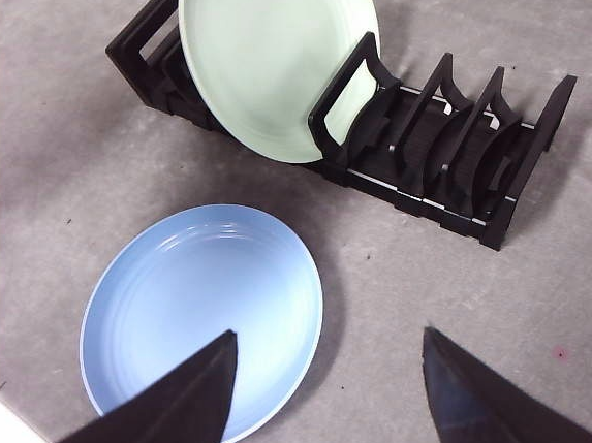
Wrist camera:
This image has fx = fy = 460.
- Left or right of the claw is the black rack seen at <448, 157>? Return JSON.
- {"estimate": "right"}
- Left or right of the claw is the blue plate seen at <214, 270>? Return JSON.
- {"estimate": "left"}
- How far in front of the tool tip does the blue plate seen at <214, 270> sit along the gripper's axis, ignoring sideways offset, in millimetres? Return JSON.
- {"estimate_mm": 262}
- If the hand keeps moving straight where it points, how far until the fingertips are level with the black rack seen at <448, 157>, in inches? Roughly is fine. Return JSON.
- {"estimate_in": 9}
